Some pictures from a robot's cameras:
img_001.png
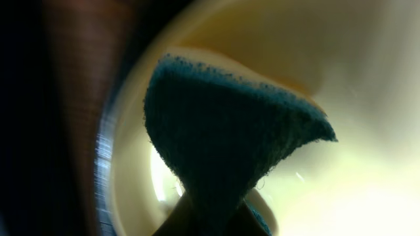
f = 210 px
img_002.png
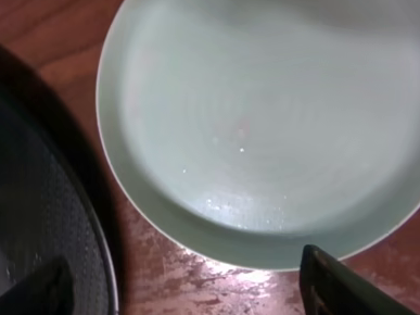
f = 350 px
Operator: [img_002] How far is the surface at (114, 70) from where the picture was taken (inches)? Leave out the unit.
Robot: 7.9
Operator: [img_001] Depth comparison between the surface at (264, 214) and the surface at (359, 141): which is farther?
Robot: surface at (264, 214)
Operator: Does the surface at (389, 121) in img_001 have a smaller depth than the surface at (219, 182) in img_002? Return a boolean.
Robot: True
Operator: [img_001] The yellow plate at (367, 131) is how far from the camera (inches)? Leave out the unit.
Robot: 3.6
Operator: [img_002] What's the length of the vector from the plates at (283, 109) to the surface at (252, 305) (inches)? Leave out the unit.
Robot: 5.4
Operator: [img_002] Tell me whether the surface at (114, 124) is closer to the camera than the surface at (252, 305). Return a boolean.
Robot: True
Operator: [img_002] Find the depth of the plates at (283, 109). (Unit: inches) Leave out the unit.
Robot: 8.2
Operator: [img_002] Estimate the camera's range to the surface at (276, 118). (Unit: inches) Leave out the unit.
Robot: 8.3
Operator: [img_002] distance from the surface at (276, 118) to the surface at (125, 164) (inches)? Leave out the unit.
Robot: 3.7
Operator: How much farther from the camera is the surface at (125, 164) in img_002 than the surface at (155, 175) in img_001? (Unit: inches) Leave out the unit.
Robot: 4.1
